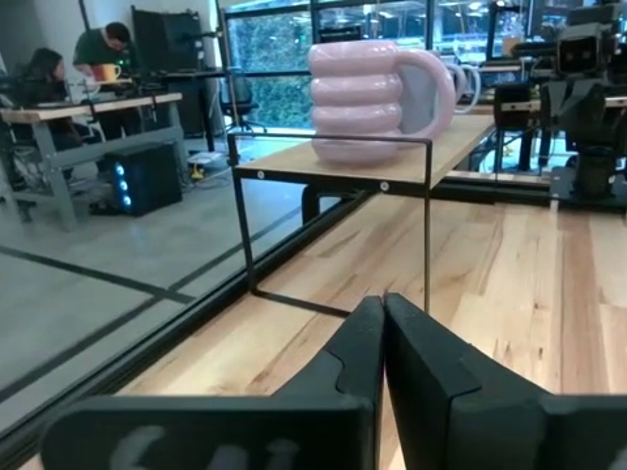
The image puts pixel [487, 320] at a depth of 40.3 centimeters.
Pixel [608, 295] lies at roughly 42.3 centimeters from the camera.
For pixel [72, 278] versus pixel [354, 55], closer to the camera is pixel [354, 55].
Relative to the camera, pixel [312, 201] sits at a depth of 74.1 centimeters.
